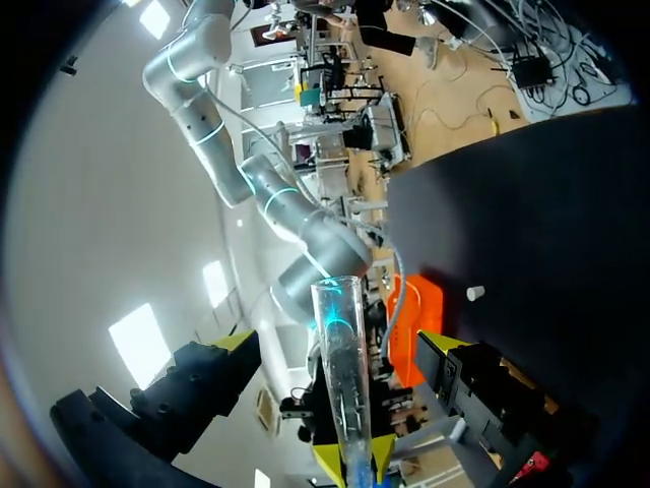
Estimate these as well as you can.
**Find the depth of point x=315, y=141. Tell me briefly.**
Seen from the camera, point x=315, y=141 lies at a depth of 409.2 centimeters.

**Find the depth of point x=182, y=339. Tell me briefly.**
Seen from the camera, point x=182, y=339 lies at a depth of 179.0 centimeters.

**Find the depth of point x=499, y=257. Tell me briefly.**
Seen from the camera, point x=499, y=257 lies at a depth of 24.9 centimeters.

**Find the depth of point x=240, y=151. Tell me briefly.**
Seen from the camera, point x=240, y=151 lies at a depth of 448.0 centimeters.

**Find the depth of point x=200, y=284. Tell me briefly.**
Seen from the camera, point x=200, y=284 lies at a depth of 248.5 centimeters.

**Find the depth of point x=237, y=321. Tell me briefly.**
Seen from the camera, point x=237, y=321 lies at a depth of 342.1 centimeters.

